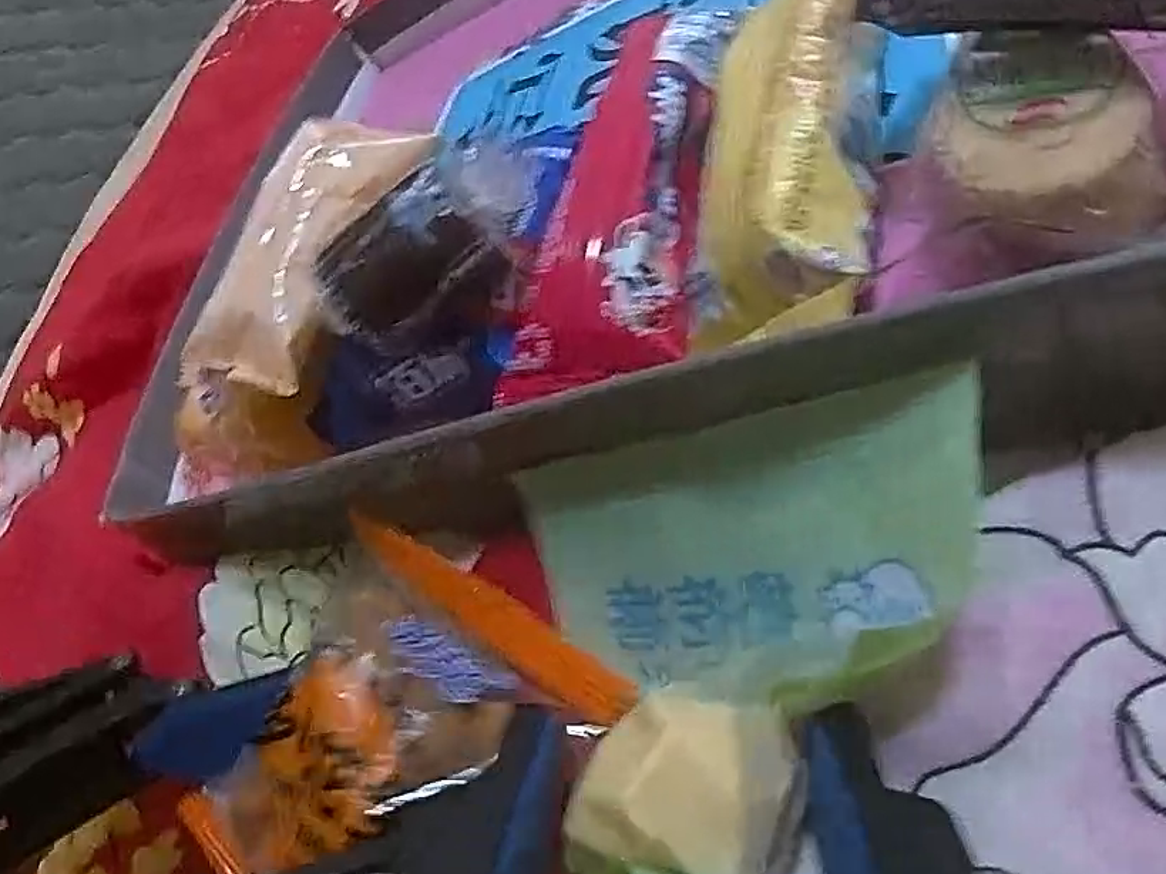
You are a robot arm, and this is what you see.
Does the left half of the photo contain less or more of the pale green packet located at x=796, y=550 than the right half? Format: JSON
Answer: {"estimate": "less"}
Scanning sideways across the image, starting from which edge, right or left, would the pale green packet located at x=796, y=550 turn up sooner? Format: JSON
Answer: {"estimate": "right"}
